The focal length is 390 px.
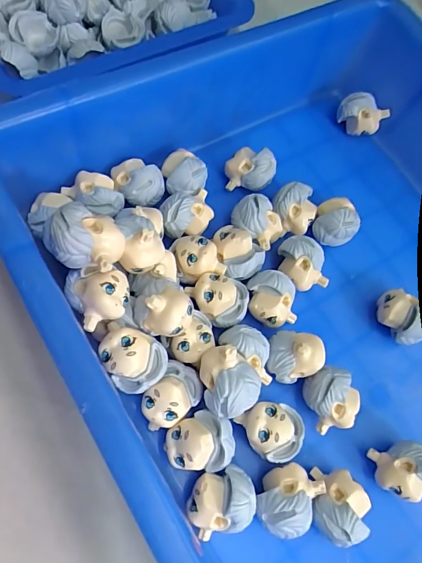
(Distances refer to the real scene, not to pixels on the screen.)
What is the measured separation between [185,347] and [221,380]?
0.074 feet

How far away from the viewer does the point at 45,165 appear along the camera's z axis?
184 mm

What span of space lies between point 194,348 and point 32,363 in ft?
0.25

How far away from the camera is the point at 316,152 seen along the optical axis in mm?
255

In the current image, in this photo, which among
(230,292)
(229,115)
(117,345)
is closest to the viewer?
(117,345)

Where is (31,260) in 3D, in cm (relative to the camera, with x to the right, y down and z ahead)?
(-6.3, -0.7, 13.6)

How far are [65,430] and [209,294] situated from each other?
0.284 feet

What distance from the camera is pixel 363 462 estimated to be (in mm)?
188

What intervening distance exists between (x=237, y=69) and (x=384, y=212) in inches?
4.79

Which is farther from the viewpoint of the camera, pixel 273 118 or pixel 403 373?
pixel 273 118

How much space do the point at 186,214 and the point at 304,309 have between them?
0.08 meters

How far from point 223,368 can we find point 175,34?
0.20 meters

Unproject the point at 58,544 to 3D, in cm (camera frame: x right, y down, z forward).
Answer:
(-6.2, 10.7, 16.0)

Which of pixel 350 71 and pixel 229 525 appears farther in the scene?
pixel 350 71

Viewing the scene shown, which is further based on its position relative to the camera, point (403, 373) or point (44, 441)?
point (403, 373)

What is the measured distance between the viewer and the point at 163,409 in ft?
0.53

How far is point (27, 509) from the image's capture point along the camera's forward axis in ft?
0.53

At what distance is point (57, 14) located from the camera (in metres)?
0.22

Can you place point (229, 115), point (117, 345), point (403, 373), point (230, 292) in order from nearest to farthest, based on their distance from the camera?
point (117, 345) < point (230, 292) < point (403, 373) < point (229, 115)

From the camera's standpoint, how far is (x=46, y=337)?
0.13m

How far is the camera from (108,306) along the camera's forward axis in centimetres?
15.0

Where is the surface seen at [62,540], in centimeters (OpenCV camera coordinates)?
(-6.1, 10.6, 16.1)

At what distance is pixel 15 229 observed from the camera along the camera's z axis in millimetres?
139
